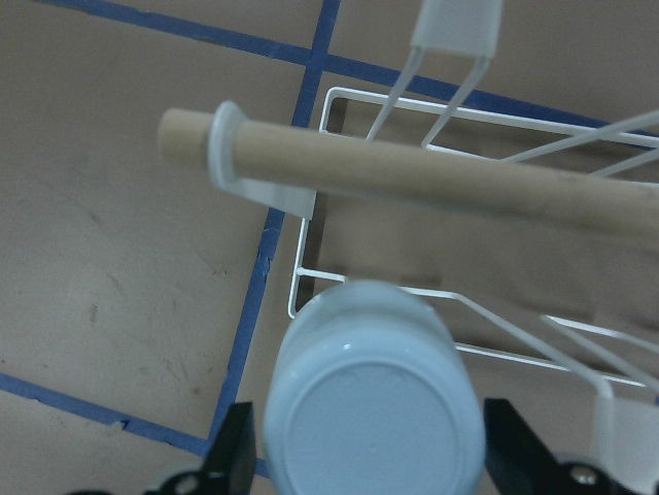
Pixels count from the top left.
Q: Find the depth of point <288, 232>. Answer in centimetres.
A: I'd estimate 27.9 centimetres.
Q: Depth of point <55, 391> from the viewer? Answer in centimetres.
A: I'd estimate 29.2 centimetres.
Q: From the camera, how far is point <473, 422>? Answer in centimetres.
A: Roughly 12.2 centimetres.
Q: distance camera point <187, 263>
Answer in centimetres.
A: Roughly 28.4 centimetres from the viewpoint.
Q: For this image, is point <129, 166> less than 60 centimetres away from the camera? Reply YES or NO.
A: YES
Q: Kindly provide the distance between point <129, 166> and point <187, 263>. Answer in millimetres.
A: I'd say 69 millimetres.
